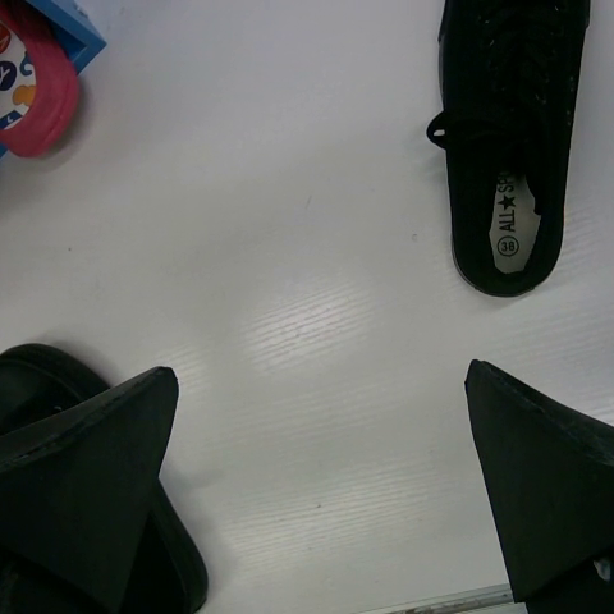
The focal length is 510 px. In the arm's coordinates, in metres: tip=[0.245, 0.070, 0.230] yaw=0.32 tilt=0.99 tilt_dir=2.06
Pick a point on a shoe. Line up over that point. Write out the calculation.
Shoe: at (509, 51)
Spot straight below the gripper: (410, 365)
Gap right in the image ≈ 0.070 m
Gap up in the image ≈ 0.175 m
Image right, in the arm's axes = (cos(yaw), sin(yaw)) = (cos(0.32), sin(0.32)) = (0.949, 0.315)
Image up, in the arm's axes = (-sin(yaw), cos(yaw)) = (-0.315, 0.949)
Move = gap right × image right + gap up × image up = 0.070 × (0.949, 0.315) + 0.175 × (-0.315, 0.949) = (0.011, 0.188) m
Goal = tip + move = (0.245, 0.070) + (0.011, 0.188) = (0.256, 0.258) m
Distance to move = √(0.011² + 0.188²) = 0.188 m
Lined up already (within 0.02 m)? 0.188 ≥ 0.02, so no
